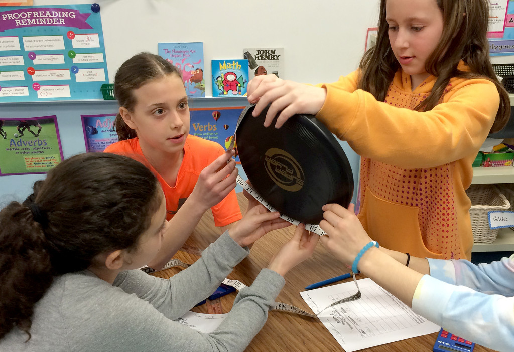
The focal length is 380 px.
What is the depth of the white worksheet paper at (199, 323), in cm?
95.5
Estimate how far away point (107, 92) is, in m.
2.35
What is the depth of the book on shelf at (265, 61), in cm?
242.2
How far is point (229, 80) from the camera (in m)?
2.42
